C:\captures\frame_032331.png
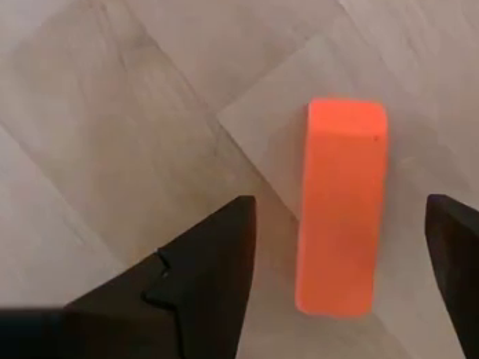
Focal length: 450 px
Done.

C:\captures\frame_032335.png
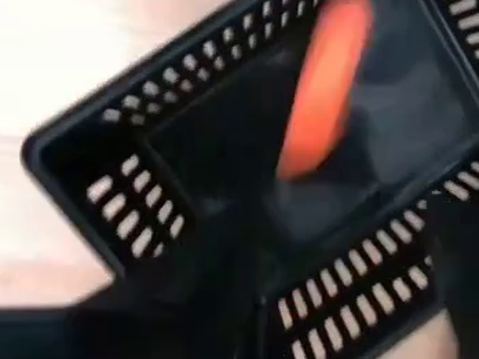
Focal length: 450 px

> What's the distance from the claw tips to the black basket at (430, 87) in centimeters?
~8.9 cm
